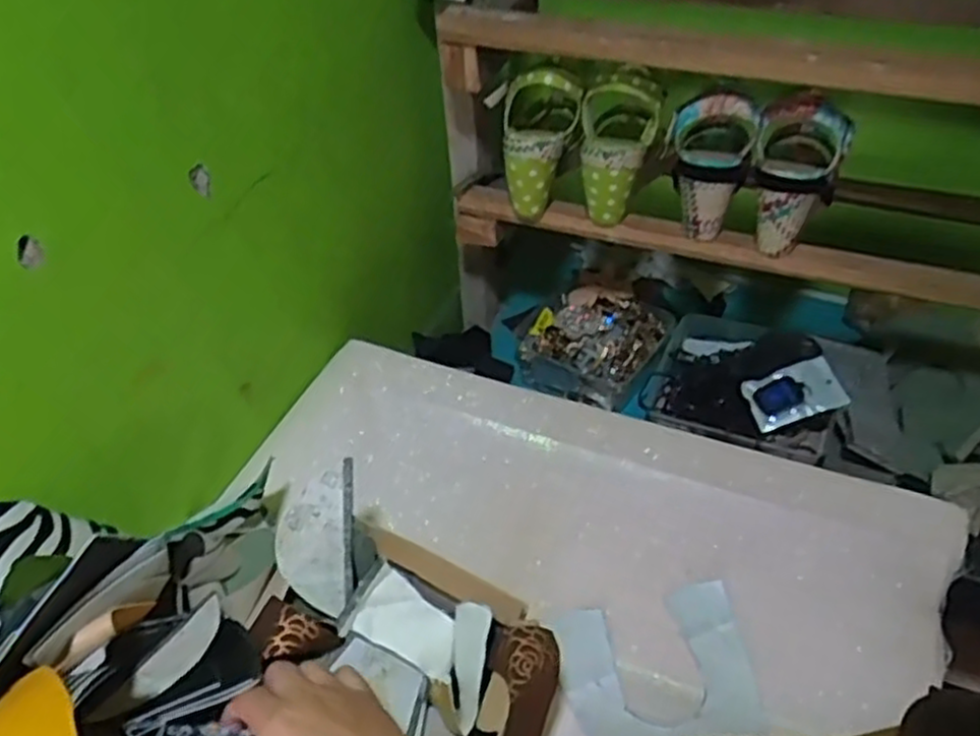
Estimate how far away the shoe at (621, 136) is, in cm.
77.7
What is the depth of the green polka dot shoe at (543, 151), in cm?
80.4
